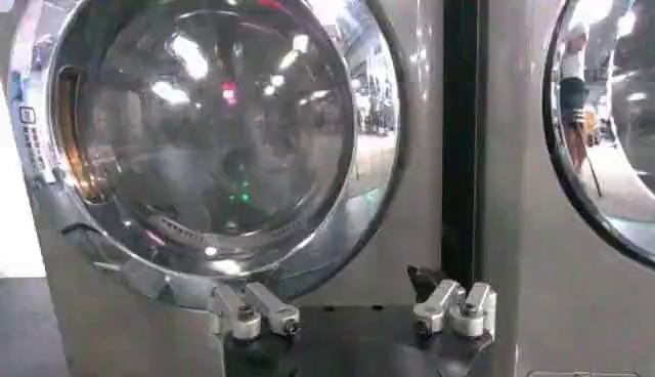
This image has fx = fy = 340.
If you stretched a string from pixel (x=32, y=17) straight to pixel (x=550, y=273), how long would it be, in cm? -> 90.2
What's the range from the camera to pixel (x=28, y=79), in cm? -> 47.7
Looking at this photo, what's the depth of pixel (x=32, y=17), in cm? -> 46.4
hey which is further back, pixel (x=37, y=159) or pixel (x=550, y=273) -> pixel (x=550, y=273)
